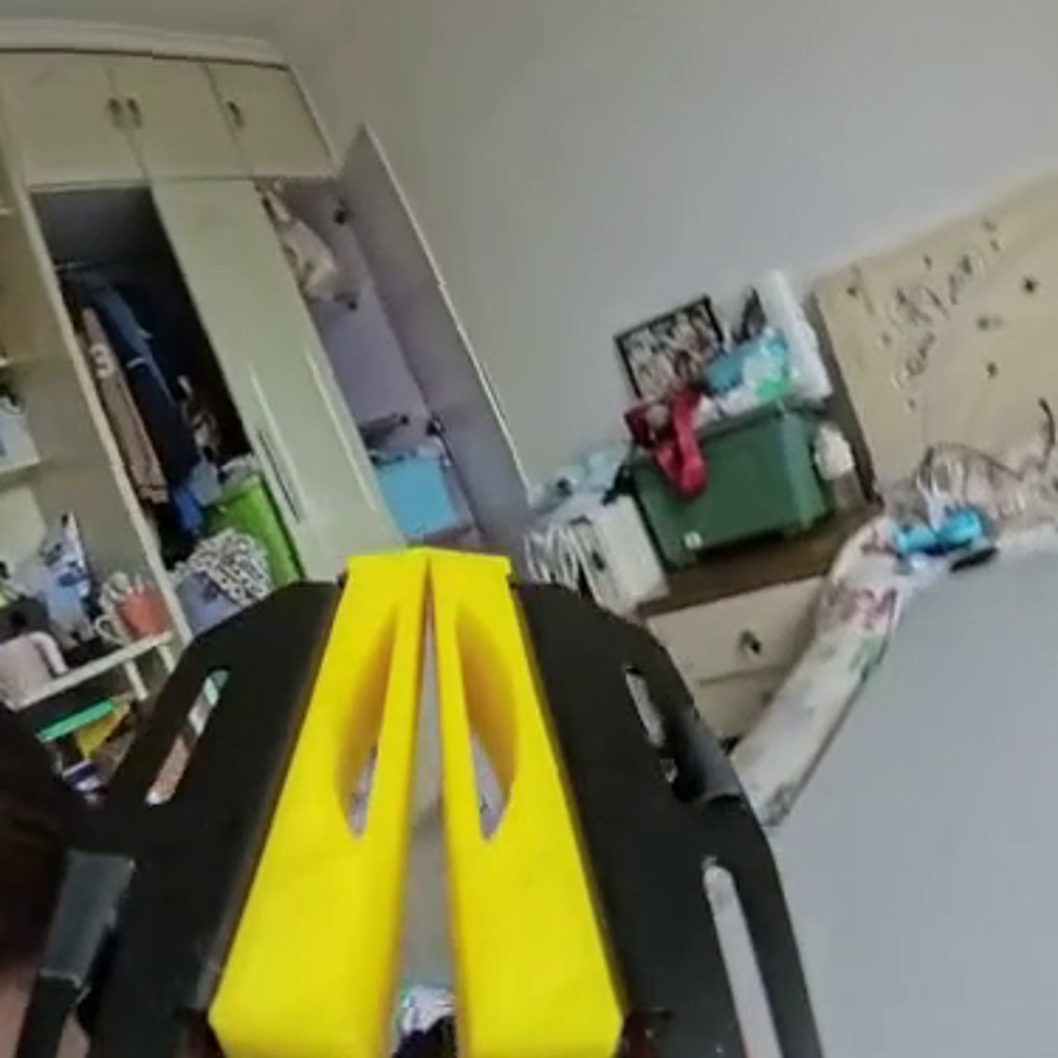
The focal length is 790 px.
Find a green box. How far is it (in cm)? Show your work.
Pixel: (757, 466)
Opposite edges: (713, 428), (751, 543)
Apparent span = √((751 − 713)² + (543 − 428)²) = 121 px
True span ≈ 44.5 cm
Distance = focal length × true span / apparent span = 790 × 44.5 / 121 = 290.5 cm
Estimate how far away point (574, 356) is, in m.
3.208
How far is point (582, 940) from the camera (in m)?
0.066
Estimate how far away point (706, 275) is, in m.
2.747
